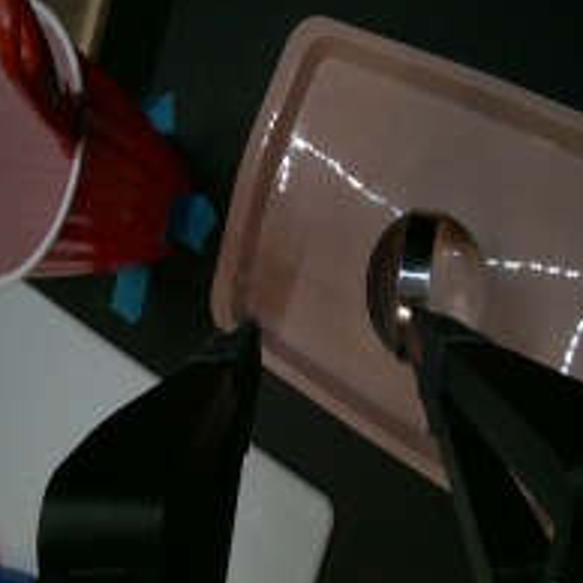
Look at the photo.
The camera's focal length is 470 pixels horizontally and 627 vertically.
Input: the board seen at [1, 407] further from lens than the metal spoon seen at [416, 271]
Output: yes
